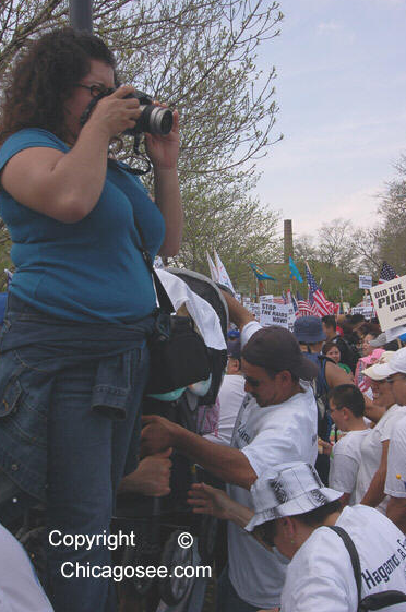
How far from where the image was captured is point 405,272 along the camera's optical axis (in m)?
33.9

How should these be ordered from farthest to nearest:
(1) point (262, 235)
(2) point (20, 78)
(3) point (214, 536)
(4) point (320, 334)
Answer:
1. (1) point (262, 235)
2. (4) point (320, 334)
3. (3) point (214, 536)
4. (2) point (20, 78)

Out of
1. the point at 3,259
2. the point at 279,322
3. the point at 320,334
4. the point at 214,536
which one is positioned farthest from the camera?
the point at 3,259

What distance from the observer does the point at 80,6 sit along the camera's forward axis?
99.2 inches

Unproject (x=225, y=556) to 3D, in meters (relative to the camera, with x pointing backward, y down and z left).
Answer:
(-3.16, 1.39, -0.12)

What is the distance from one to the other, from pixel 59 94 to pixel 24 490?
1.12m

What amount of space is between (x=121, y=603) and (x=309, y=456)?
111 centimetres

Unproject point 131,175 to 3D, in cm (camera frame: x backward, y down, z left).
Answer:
(-190, -43, 24)

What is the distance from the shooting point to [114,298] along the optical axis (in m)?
1.60

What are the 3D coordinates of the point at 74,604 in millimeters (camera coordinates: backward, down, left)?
(-1517, 796, 342)

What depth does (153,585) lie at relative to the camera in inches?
85.7

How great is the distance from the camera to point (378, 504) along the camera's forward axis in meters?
3.51

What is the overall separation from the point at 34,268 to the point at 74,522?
68 cm

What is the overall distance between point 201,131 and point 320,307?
5.37 metres

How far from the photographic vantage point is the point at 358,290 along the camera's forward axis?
4765cm

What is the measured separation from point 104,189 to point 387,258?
35422mm

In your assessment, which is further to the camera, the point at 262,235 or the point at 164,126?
the point at 262,235

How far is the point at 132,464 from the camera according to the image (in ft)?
5.81

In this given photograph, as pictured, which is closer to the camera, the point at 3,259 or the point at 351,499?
the point at 351,499

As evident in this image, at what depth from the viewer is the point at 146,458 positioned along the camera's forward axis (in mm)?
2035

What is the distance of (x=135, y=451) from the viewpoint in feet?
5.79

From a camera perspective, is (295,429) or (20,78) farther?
(295,429)

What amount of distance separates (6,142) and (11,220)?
0.71 ft
